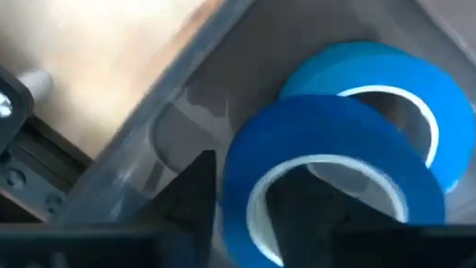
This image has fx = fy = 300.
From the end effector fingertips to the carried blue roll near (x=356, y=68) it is 2.0 in.
